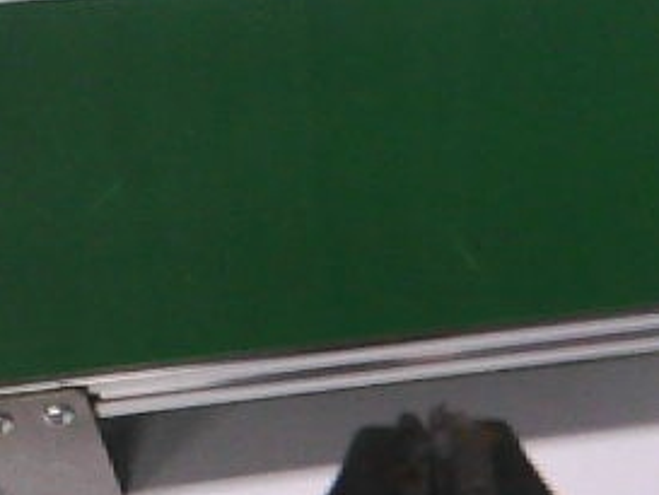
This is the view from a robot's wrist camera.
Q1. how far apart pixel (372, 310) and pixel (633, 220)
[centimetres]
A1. It comes to 8.4 cm.

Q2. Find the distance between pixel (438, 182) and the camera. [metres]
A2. Depth: 0.359 m.

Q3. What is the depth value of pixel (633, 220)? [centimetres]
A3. Around 34.7 cm.

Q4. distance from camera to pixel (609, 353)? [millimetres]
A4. Looks like 342 mm.

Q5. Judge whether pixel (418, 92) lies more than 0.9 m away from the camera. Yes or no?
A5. no

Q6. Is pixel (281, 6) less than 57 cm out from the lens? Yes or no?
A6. yes

